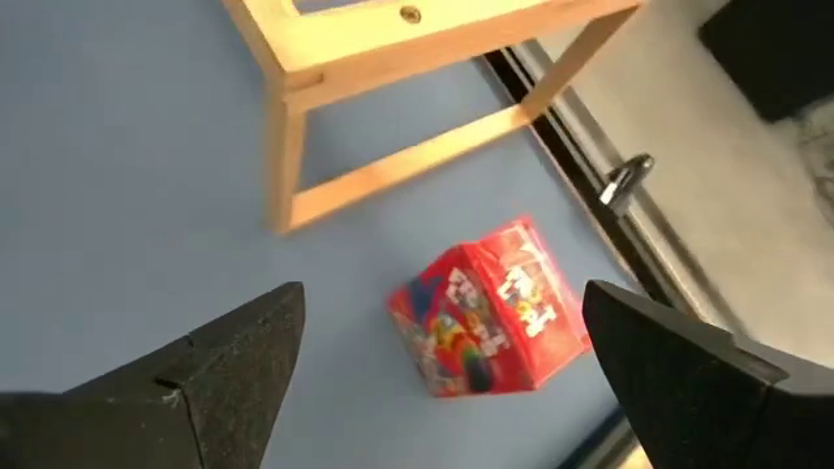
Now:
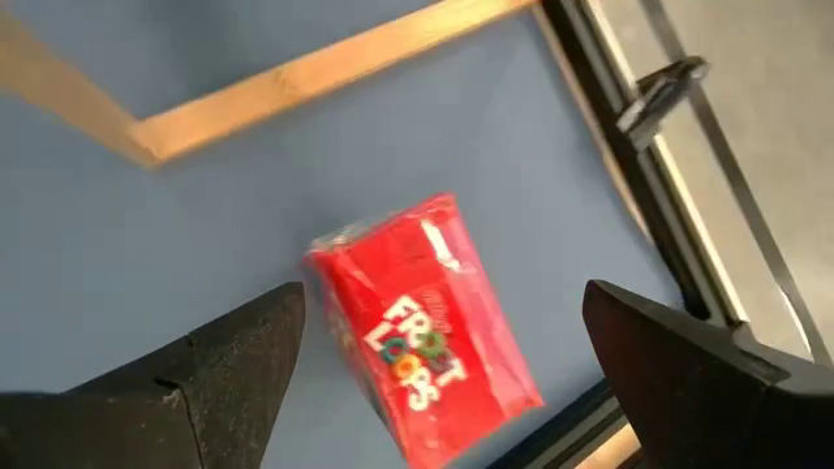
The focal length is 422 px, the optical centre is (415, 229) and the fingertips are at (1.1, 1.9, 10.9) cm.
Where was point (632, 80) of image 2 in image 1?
[604, 172]
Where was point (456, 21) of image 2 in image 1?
[481, 135]
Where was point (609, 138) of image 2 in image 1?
[594, 212]
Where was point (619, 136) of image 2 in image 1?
[602, 208]
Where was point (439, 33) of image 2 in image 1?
[472, 142]
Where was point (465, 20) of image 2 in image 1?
[487, 134]
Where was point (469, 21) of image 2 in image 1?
[490, 134]
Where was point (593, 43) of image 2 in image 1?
[575, 148]
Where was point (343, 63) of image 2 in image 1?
[412, 161]
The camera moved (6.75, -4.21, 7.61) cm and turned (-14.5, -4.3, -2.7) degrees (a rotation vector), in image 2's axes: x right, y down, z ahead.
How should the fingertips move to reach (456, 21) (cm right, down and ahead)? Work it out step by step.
In image 1: (481, 135)
Lens distortion: small
Without the rotation = (481, 135) rotated by (14.5, 4.3, 2.7) degrees = (530, 15)
Disparity in x = 530 - 456 = 74 px
Pixels from centre = 530 - 415 = 115 px
Depth = (focal length · move right - pixels from centre · move ahead) / disparity = (422 · 6.75 - 115 · 7.61) / 74 = (2848.5 - 875.15) / 74 = 1973.35 / 74 = 26.7 cm
Right of the camera ≈ 2.7 cm
Down from the camera ≈ -13.3 cm
From the fingertips = (right, down, depth) - fingertips = (2.7, -13.3, 26.7) - (1.1, 1.9, 10.9) = (1.6, -15.2, 15.8) cm
Would closing now pinch that exact spot? no
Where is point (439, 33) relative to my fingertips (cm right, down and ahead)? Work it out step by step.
In image 1: (472, 142)
Lens distortion: small
Without the rotation = (472, 142) rotated by (14.5, 4.3, 2.7) degrees = (519, 24)
Disparity in x = 519 - 439 = 80 px
Pixels from centre = 519 - 415 = 104 px
Depth = (focal length · move right - pixels from centre · move ahead) / disparity = (422 · 6.75 - 104 · 7.61) / 80 = (2848.5 - 791.44) / 80 = 2057.06 / 80 = 25.7 cm
Right of the camera = (x - centre x) · depth / focal length = (439 - 415) · 25.7 / 422 = 1.5 cm
Down from the camera = (y - centre y) · depth / focal length = (33 - 229) · 25.7 / 422 = -11.9 cm
From the fingertips = (right, down, depth) - fingertips = (1.5, -11.9, 25.7) - (1.1, 1.9, 10.9) = (0.4, -13.8, 14.8) cm
Would closing now pinch that exact spot? no
